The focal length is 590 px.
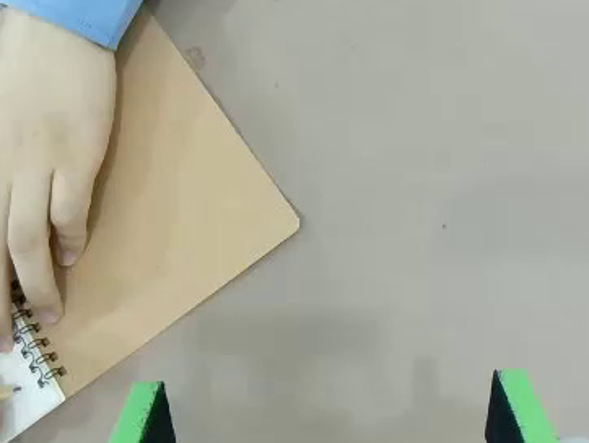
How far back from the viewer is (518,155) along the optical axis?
242 millimetres

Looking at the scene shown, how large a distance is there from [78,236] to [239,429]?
11.3 cm

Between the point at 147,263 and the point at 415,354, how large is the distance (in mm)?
126

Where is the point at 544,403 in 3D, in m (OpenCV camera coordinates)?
(0.106, 0.078, 0.227)

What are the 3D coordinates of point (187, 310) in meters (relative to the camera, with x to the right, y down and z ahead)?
(-0.048, 0.040, 0.258)

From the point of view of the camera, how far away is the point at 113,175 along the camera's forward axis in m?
0.273

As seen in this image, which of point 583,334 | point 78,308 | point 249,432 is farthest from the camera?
point 78,308

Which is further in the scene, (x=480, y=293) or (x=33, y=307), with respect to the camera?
(x=33, y=307)

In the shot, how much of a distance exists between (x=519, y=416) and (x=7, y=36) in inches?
10.17

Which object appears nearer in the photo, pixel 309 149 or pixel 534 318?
pixel 534 318

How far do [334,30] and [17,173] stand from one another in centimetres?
16.1

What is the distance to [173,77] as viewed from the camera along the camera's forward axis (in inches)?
10.79

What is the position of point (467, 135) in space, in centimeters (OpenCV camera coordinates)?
(7.6, -3.7, 24.7)

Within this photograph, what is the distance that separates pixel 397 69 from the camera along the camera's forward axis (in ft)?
0.843

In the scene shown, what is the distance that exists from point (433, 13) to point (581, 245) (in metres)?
0.124

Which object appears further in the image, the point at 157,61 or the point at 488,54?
the point at 157,61

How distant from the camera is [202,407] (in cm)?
25.3

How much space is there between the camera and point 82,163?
0.249 metres

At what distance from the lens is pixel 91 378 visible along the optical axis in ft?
0.862

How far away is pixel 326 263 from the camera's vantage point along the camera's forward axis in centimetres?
25.1

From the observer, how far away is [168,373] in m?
0.257

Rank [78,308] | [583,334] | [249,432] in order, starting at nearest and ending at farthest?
[583,334] → [249,432] → [78,308]

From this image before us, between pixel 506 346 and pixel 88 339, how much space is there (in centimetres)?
19.0
